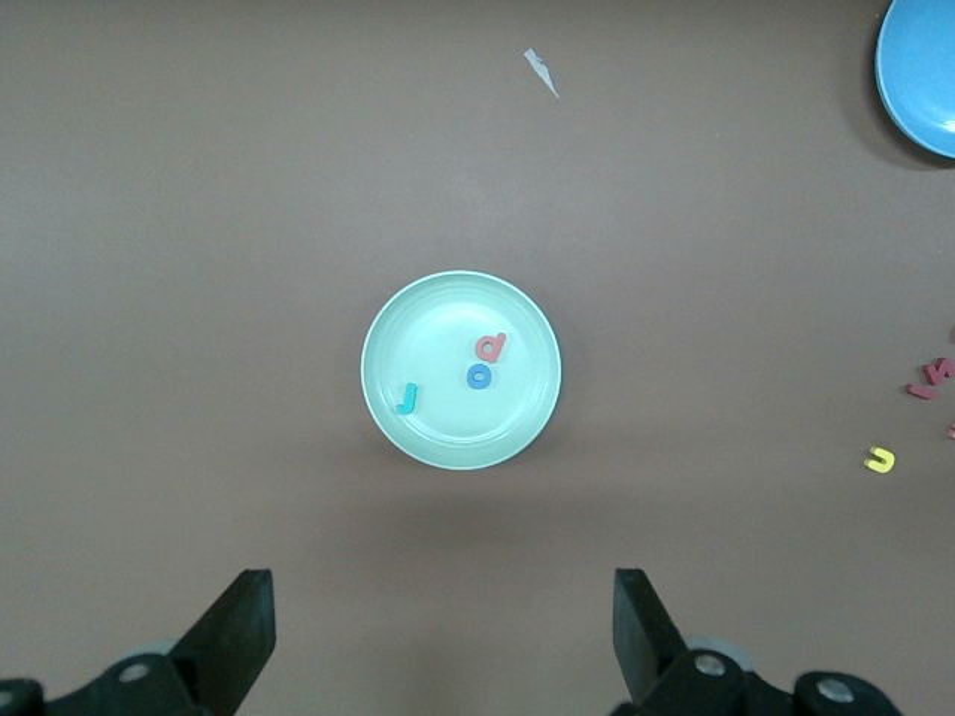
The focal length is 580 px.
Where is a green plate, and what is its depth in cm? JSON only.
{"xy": [458, 409], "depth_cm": 59.2}
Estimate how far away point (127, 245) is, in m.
0.587
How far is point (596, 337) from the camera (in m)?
0.589
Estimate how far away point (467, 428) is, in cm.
59.2
